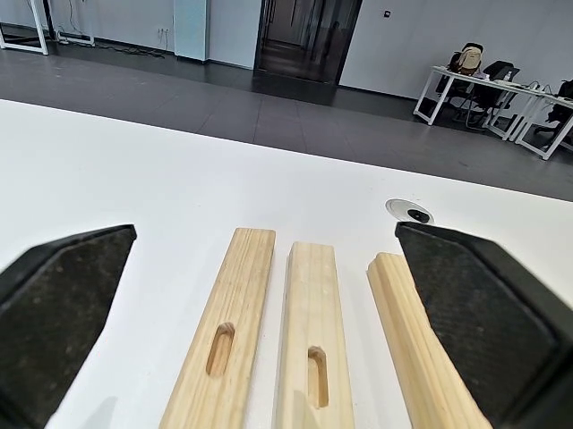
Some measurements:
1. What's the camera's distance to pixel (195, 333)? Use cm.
Approximately 16.8 cm
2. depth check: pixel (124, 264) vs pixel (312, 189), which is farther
Pixel (312, 189)
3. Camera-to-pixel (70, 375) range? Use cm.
Approximately 6.3 cm
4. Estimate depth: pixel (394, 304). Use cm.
Approximately 20.6 cm
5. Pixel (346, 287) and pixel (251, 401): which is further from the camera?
Pixel (346, 287)
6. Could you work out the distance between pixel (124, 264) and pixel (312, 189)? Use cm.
Approximately 32.0 cm
